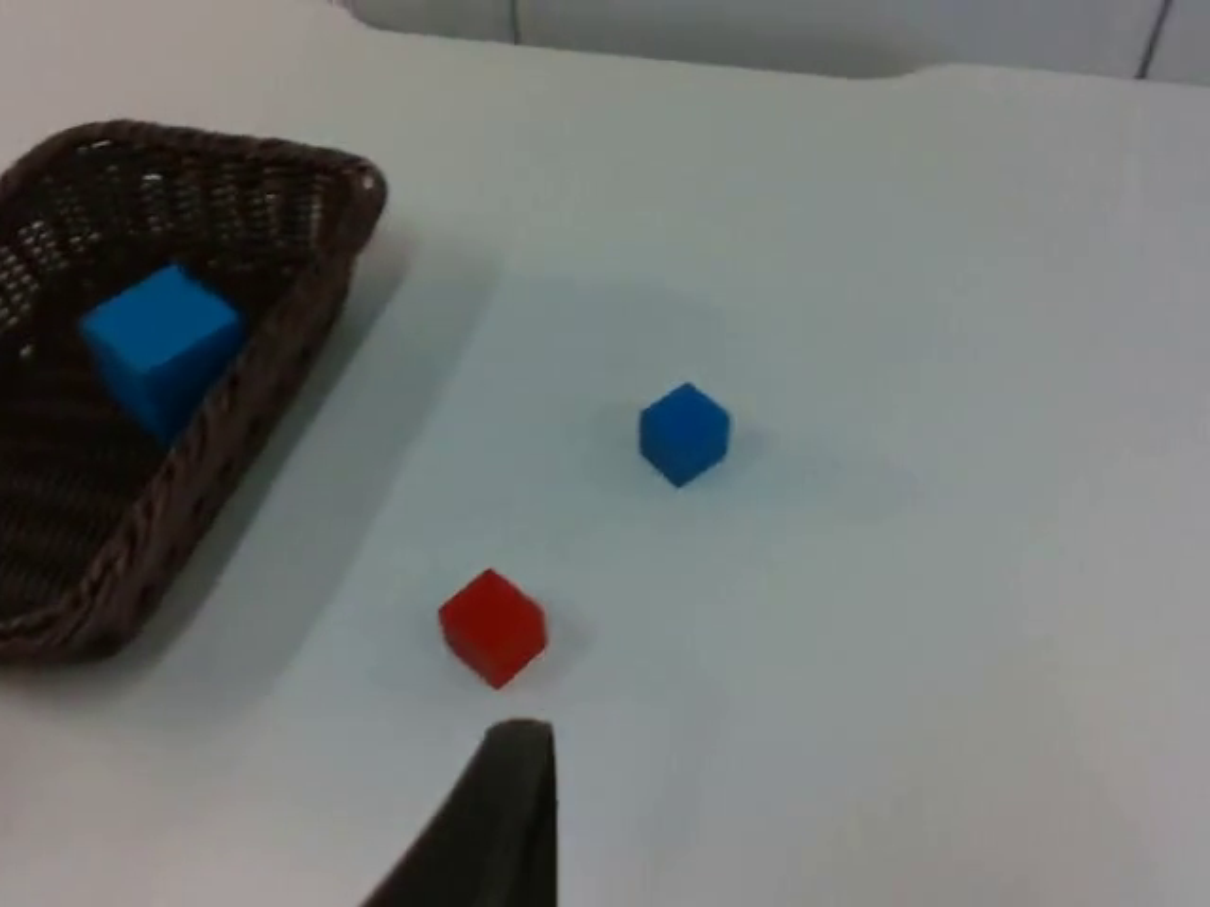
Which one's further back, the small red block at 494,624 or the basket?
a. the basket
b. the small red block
a
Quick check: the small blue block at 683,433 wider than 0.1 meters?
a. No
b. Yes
a
